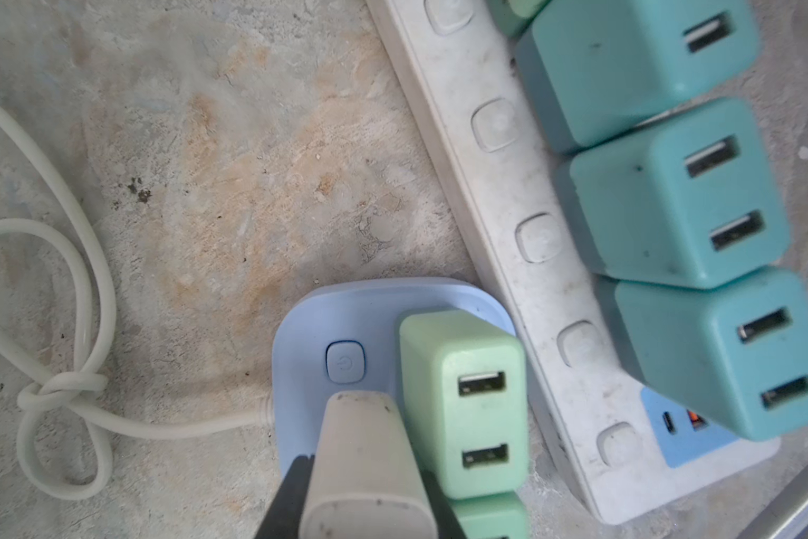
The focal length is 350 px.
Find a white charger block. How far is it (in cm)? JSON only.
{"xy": [369, 527], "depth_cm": 6.3}
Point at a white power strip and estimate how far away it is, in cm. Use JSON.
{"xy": [446, 47], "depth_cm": 12.8}
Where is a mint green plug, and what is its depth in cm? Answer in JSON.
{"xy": [461, 357], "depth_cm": 8.9}
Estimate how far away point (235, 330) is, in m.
0.16
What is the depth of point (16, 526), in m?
0.17
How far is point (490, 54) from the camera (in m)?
0.13
